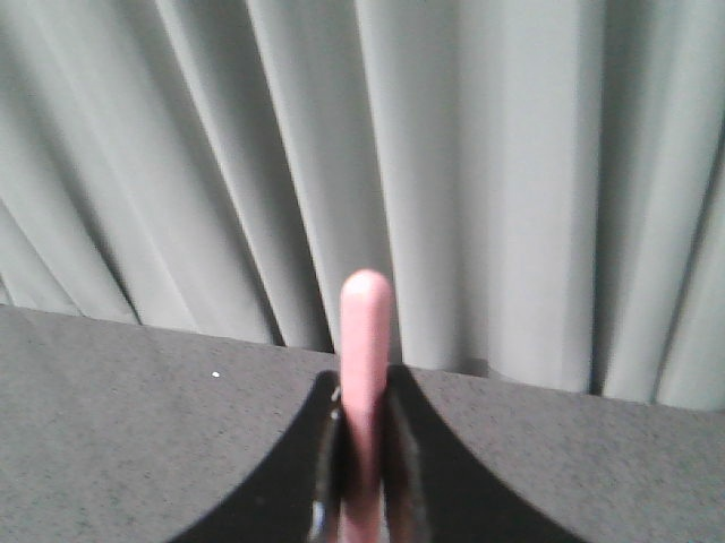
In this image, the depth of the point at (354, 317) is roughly 9.3 centimeters.
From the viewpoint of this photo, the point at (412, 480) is 7.4 centimeters away.
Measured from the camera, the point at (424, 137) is 46.3 centimeters away.
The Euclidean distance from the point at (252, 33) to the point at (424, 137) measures 17.9 centimeters.
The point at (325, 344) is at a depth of 66.7 centimeters.
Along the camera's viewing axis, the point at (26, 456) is 57.1 centimeters out.
